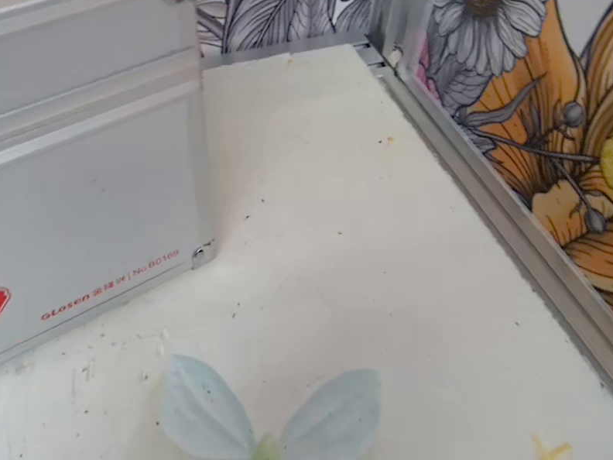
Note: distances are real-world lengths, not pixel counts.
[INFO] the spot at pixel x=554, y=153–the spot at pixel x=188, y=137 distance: 266 mm.
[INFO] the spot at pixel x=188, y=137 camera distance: 225 mm.
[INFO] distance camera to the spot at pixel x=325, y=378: 261 mm.
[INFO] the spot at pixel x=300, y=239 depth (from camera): 312 mm.
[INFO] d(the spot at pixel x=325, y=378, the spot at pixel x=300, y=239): 81 mm.
